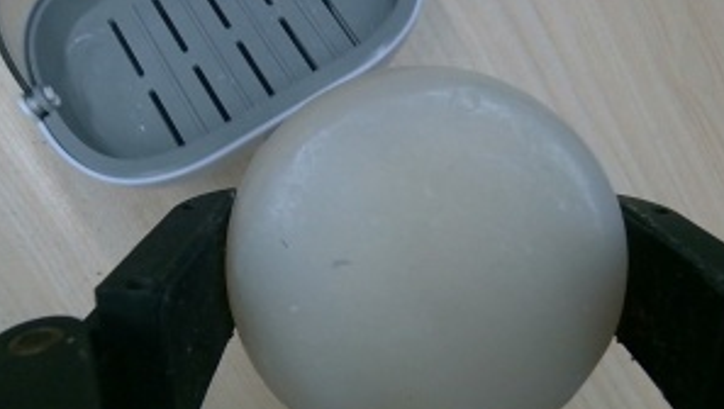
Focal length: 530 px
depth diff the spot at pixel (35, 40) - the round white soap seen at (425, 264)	3.1 inches
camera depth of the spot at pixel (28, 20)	6.2 inches
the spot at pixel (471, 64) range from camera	8.9 inches
